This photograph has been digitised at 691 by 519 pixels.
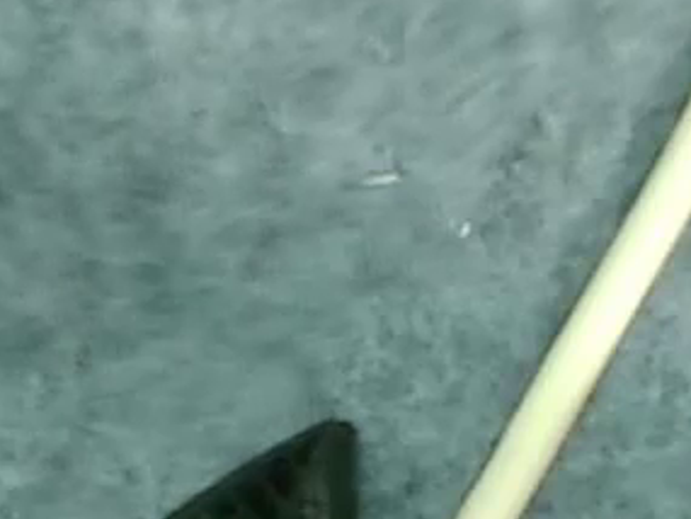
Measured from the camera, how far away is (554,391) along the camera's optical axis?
0.11 m

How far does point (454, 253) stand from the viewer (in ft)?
0.36

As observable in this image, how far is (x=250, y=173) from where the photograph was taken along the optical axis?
11.2cm

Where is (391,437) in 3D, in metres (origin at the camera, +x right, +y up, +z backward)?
(0.005, -0.019, -0.114)

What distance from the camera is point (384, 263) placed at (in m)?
0.11

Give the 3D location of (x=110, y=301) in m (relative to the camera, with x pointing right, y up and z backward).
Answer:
(-0.024, -0.004, -0.116)

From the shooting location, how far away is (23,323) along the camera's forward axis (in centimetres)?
11.8

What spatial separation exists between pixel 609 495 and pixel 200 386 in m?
0.04

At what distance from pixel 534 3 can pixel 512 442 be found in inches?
1.74

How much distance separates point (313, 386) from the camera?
0.11 meters

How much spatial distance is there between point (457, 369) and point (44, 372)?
0.04 metres

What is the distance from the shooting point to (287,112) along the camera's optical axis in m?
0.11

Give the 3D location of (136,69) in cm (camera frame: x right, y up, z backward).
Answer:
(-2.1, 1.9, -11.3)

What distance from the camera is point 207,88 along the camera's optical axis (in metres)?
0.11

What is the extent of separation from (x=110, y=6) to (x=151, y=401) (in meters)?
0.04

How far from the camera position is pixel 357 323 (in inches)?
4.43

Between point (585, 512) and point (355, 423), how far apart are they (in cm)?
2.6
